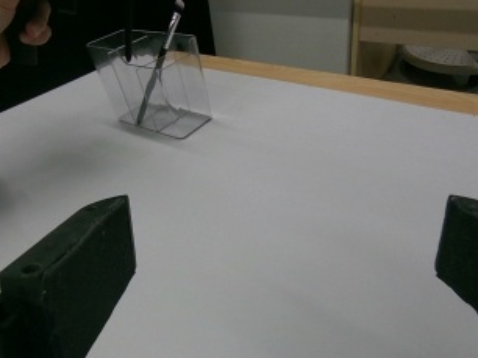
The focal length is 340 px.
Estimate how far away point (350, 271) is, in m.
0.235
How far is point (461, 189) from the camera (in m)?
0.282
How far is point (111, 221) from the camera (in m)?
0.078
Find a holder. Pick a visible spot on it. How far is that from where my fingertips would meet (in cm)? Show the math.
Where the fingertips would meet: at (280, 207), depth ~ 11.2 cm
Holder: at (172, 113), depth ~ 37.7 cm
Ahead = object depth - fingertip depth = 37.7 - 11.2 = 26.5 cm
Right of the fingertips ~ -9.9 cm
Down from the fingertips ~ -8.9 cm
Straight-line distance = sqrt(ahead**2 + right**2 + down**2) = sqrt(26.5**2 + (-9.9)**2 + (-8.9)**2) = 29.7 cm
